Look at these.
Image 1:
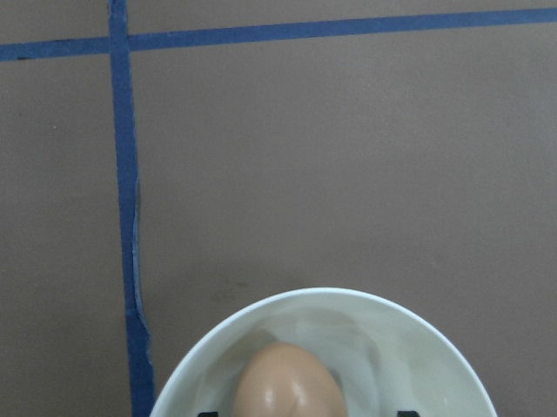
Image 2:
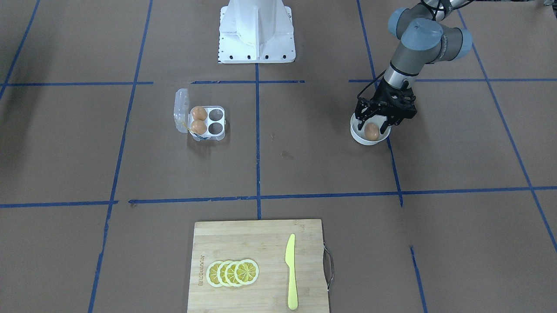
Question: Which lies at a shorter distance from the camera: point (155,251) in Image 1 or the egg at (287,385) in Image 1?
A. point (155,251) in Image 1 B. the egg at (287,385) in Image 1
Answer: B

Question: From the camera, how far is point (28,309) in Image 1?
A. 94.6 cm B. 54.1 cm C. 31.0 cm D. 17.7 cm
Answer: D

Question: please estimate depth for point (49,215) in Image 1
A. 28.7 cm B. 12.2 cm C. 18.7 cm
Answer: C

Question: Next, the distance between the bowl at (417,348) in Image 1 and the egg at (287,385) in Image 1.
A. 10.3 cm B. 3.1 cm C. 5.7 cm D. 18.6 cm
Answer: C

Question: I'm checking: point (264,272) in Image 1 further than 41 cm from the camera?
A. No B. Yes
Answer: A

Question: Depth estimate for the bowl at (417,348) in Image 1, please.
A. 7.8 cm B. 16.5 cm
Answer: B

